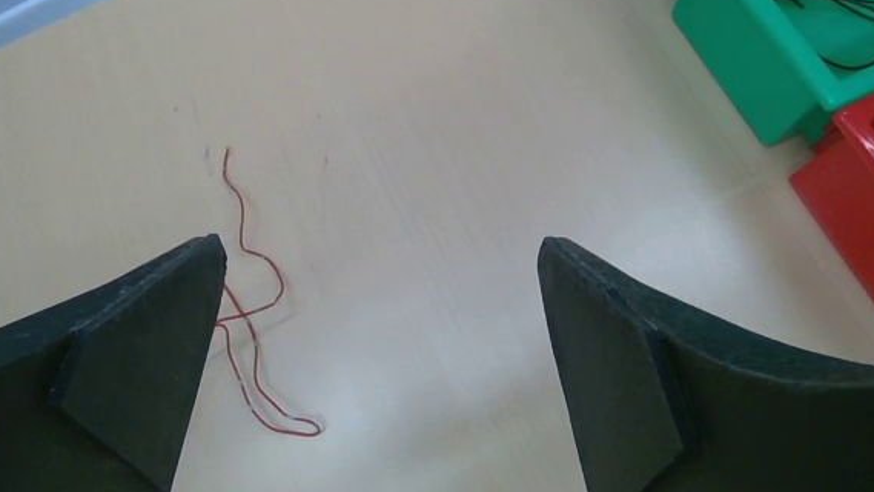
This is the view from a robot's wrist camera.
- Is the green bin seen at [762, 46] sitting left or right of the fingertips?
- Confirmed: right.
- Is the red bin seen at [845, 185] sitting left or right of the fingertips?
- Confirmed: right.
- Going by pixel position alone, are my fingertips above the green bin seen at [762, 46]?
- No.
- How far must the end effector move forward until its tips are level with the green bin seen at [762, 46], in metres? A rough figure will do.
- 0.16 m more.
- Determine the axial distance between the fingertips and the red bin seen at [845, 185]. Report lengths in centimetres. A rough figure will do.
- I'd say 10 cm.
